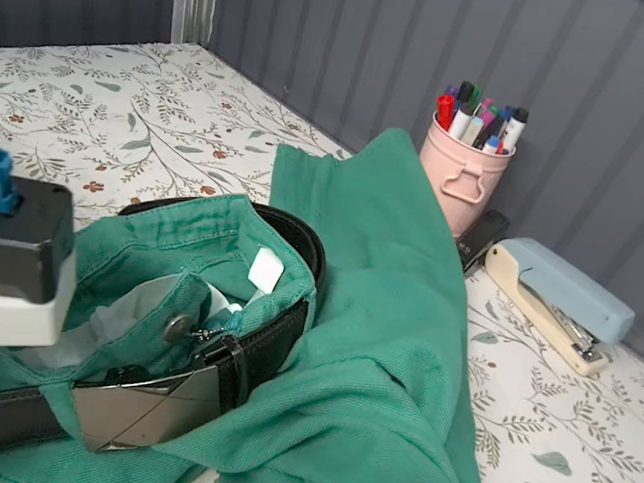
What sign is the blue stapler's horizontal offset from centre if rightward counts as positive, negative or positive?
Positive.
Which image half, left or right, should the arm drop a lid in so it shares a side with the blue stapler?
Right.
